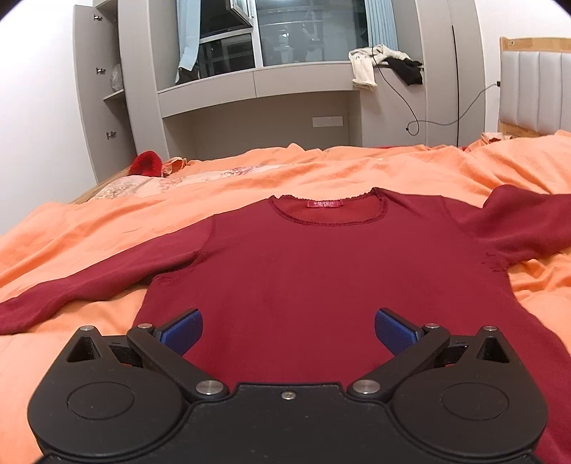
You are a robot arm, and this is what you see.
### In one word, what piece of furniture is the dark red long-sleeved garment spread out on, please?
Bed

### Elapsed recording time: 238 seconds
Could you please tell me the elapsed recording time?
The elapsed recording time is 238 seconds.

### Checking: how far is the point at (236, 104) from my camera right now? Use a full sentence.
From where the picture was taken, the point at (236, 104) is about 77 inches away.

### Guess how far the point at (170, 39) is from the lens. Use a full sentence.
Seen from the camera, the point at (170, 39) lies at a depth of 58 inches.

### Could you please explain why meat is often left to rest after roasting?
Resting lets the juices settle back through the meat, so less is lost when it is carved.

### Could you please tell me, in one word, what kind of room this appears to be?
Bedroom

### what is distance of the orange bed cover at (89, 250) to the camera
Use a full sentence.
The scene depth at the orange bed cover at (89, 250) is 15 inches.

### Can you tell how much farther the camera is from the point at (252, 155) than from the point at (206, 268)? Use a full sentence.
Depth-wise, the point at (252, 155) exceeds the point at (206, 268) by 33 inches.

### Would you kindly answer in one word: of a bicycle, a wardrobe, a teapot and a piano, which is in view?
Wardrobe

